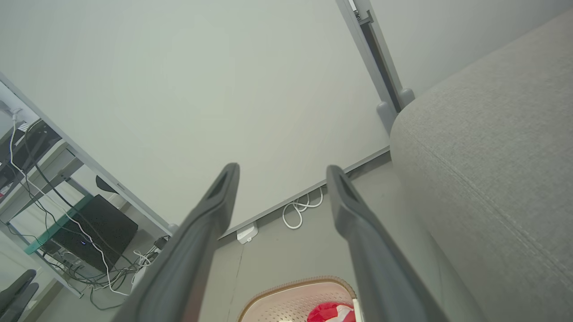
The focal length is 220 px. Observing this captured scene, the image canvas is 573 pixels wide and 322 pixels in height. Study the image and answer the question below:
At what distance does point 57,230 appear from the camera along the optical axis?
1410mm

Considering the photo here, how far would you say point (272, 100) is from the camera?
701mm

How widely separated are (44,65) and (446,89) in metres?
1.067

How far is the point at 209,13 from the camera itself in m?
0.582

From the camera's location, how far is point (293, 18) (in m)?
0.592

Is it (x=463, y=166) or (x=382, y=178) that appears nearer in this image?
(x=463, y=166)

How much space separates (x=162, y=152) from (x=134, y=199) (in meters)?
0.279

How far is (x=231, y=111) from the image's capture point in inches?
28.21

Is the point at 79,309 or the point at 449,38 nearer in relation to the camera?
the point at 449,38

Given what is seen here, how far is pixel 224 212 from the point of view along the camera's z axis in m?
0.085

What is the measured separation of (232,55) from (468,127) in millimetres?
591

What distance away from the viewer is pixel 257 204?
0.908 m

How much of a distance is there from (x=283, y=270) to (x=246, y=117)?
0.532 meters

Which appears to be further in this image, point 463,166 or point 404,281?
point 463,166

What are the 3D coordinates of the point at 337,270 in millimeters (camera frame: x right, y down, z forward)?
(153, 322, 633)

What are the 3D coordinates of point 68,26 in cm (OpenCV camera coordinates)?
(-61.4, -37.8, 58.3)

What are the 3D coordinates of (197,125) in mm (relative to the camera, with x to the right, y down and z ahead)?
(-295, -114, 738)

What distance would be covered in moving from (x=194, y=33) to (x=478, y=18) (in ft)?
2.656

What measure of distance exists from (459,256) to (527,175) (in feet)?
0.470

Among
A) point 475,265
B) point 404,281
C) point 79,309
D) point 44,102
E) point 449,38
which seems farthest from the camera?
point 79,309

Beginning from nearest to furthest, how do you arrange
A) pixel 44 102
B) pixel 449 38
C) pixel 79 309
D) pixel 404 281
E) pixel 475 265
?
pixel 404 281
pixel 475 265
pixel 449 38
pixel 44 102
pixel 79 309

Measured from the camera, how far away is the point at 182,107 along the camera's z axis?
2.318 ft

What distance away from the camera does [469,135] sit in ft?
0.898
